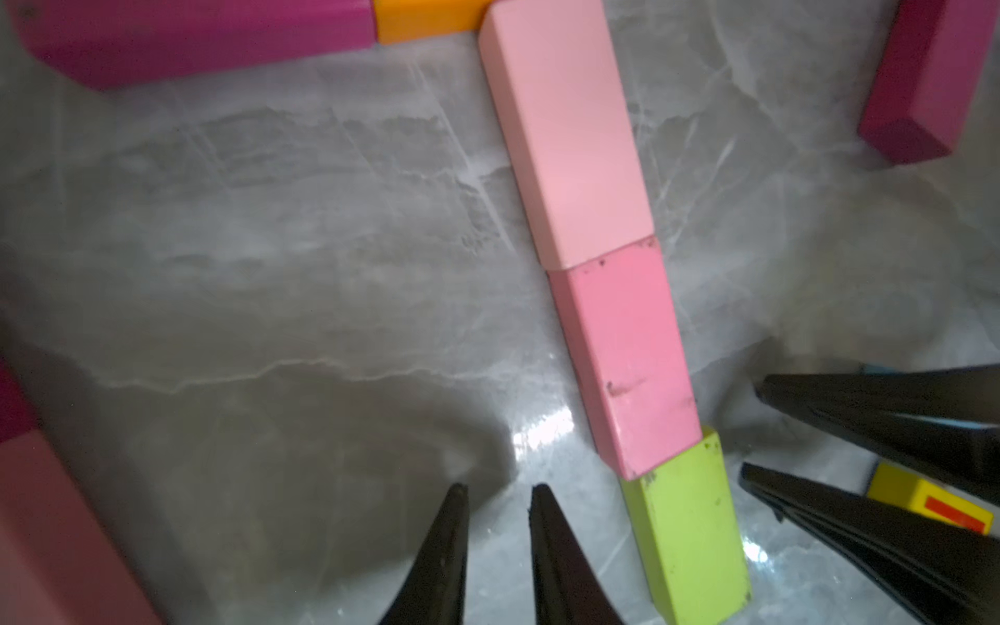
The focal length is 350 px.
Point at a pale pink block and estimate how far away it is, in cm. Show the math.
Position in the image: (547, 50)
Edge pixels: (506, 141), (626, 110)
Apparent size = √((626 − 506)² + (141 − 110)²) = 124 px
Actual size ≈ 3.2 cm
Depth = focal length × actual size / apparent size = 350 × 3.2 / 124 = 9.0 cm
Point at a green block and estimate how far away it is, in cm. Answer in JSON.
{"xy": [678, 502], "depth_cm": 10.6}
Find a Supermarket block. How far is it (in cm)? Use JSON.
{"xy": [109, 42], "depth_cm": 6.3}
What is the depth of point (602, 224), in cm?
9.1
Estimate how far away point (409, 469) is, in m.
0.098
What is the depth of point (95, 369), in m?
0.078
